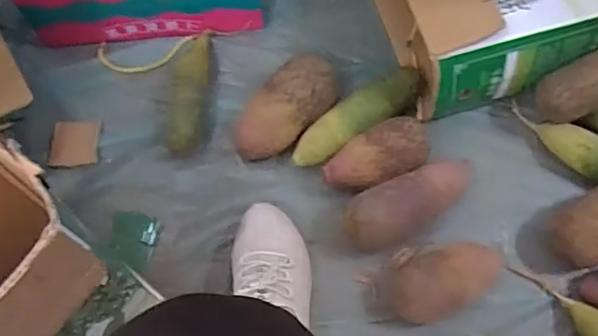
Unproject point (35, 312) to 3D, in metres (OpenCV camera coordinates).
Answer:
(-0.167, 0.092, 0.341)

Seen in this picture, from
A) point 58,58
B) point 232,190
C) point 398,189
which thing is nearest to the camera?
point 398,189

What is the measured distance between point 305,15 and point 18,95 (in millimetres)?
447

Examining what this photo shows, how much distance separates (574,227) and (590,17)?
0.26 m

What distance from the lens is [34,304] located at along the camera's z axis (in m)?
0.33

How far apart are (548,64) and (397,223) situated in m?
0.30

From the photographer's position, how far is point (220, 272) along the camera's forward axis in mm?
683

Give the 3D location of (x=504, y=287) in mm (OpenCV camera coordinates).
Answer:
(258, 150, 679)

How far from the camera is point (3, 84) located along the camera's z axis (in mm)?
651

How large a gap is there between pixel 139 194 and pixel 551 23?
0.56 metres

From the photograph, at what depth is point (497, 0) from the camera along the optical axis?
2.206 ft

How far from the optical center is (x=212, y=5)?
2.656 feet

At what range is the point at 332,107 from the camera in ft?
2.39

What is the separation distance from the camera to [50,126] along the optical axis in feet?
2.55

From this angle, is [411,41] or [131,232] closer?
[131,232]

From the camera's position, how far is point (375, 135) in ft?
2.25

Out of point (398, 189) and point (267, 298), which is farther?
point (398, 189)

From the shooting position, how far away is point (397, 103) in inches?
28.84

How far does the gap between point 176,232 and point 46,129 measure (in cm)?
25.5

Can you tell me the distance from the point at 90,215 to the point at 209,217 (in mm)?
152

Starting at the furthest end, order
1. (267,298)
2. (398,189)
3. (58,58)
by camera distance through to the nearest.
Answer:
(58,58) > (398,189) > (267,298)

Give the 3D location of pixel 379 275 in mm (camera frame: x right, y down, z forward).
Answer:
(100, 134, 676)
